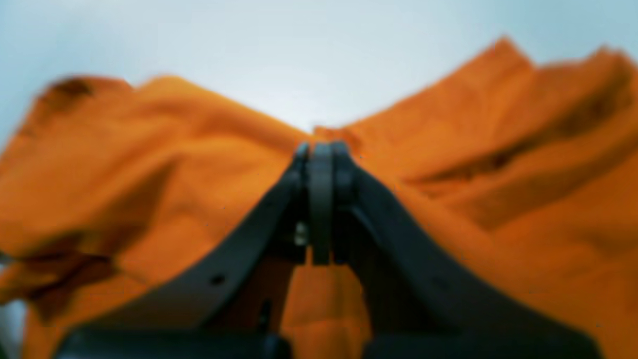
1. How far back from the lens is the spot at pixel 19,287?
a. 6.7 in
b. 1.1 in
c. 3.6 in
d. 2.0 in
a. 6.7 in
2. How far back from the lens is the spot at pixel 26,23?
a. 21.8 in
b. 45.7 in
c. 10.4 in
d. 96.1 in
c. 10.4 in
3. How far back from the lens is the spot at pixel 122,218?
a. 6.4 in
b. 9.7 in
a. 6.4 in
